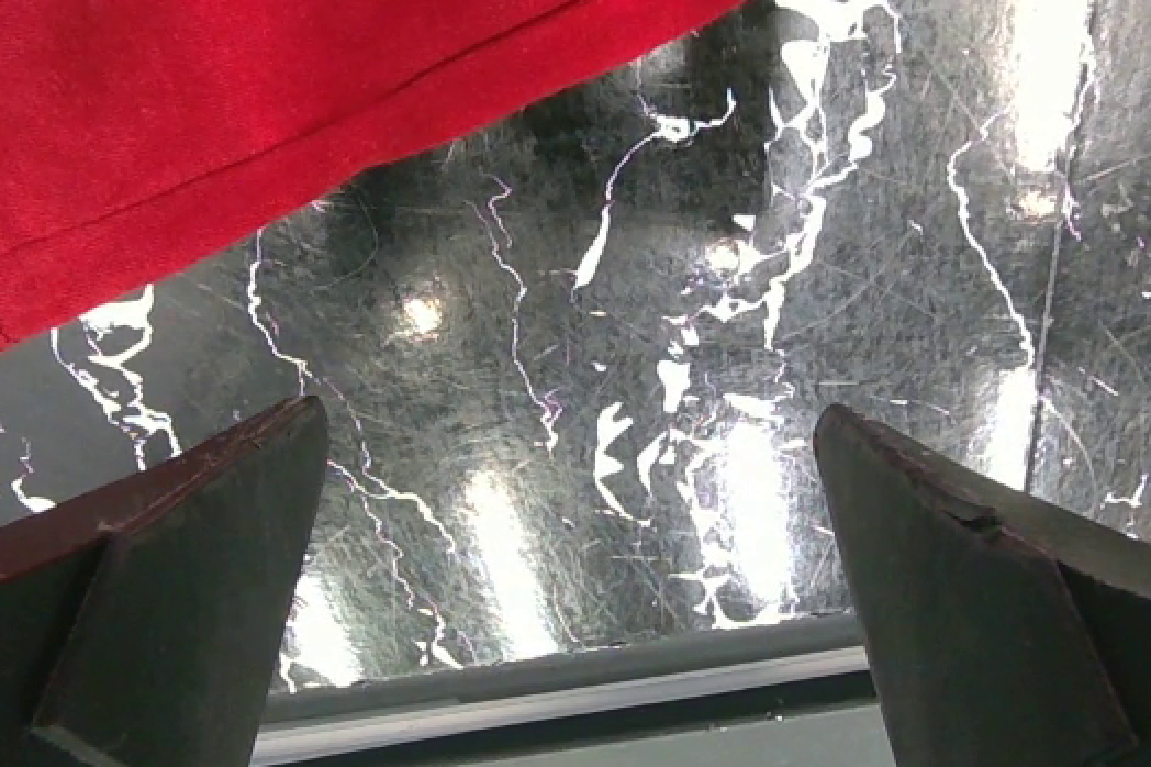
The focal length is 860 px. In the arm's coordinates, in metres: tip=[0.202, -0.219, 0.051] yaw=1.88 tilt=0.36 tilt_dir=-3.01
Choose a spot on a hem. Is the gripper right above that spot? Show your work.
Hem: pixel (515, 84)
Going straight down, the gripper lands at: (562, 309)
Gap right in the picture ≈ -0.009 m
Gap up in the picture ≈ 0.051 m
Picture right, in the arm's axes = (cos(yaw), sin(yaw)) = (cos(1.88), sin(1.88)) = (-0.304, 0.953)
Picture up, in the arm's axes = (-sin(yaw), cos(yaw)) = (-0.953, -0.304)
Move = gap right * picture right + gap up * picture up = -0.009 * (-0.304, 0.953) + 0.051 * (-0.953, -0.304) = (-0.046, -0.024) m
New position = tip + move = (0.202, -0.219) + (-0.046, -0.024) = (0.156, -0.243) m
Distance to move = sqrt((-0.046)^2 + (-0.024)^2) = 0.052 m
Lined up (within 0.02 m)? 0.052 >= 0.02, so no
